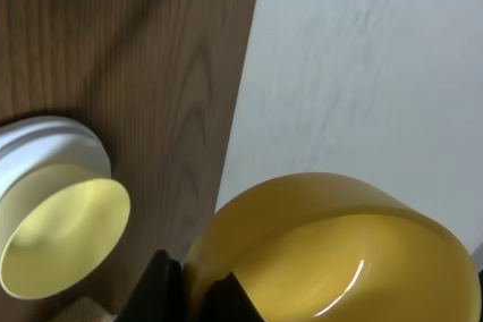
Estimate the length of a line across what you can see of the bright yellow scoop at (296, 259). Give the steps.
Actual size ≈ 6.7 cm
Edges: (187, 259), (469, 259)
Apparent size = 469 − 187 = 282 px
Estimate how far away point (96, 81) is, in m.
0.347
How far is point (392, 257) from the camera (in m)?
0.098
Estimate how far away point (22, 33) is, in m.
0.271
